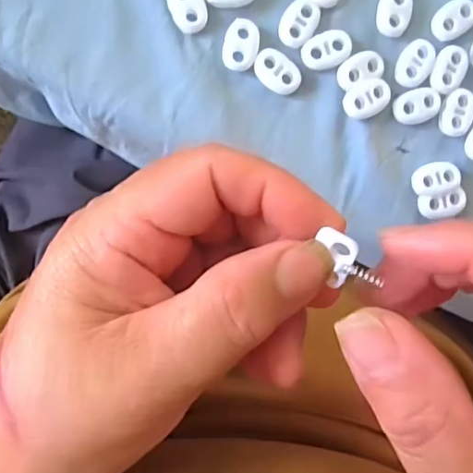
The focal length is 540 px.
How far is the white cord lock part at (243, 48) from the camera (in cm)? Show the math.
Endpoints: (240, 18), (240, 72)
True span ≈ 2.4 cm
Span in pixels = 72 − 18 = 54 px
Depth = focal length × true span ÷ span in pixels = 540 × 2.4 ÷ 54 = 24.0 cm
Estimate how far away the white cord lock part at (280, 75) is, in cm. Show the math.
Endpoints: (257, 55), (297, 89)
True span ≈ 2.3 cm
Span in pixels = √((297 − 257)² + (89 − 55)²) = 52 px
Depth = focal length × true span ÷ span in pixels = 540 × 2.3 ÷ 52 = 23.9 cm
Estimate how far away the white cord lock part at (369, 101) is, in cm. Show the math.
Endpoints: (342, 99), (390, 99)
True span ≈ 2.1 cm
Span in pixels = 390 − 342 = 48 px
Depth = focal length × true span ÷ span in pixels = 540 × 2.1 ÷ 48 = 23.6 cm
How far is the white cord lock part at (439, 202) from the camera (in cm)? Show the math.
Endpoints: (418, 210), (466, 199)
True span ≈ 2.3 cm
Span in pixels = √((466 − 418)² + (210 − 199)²) = 49 px
Depth = focal length × true span ÷ span in pixels = 540 × 2.3 ÷ 49 = 25.3 cm
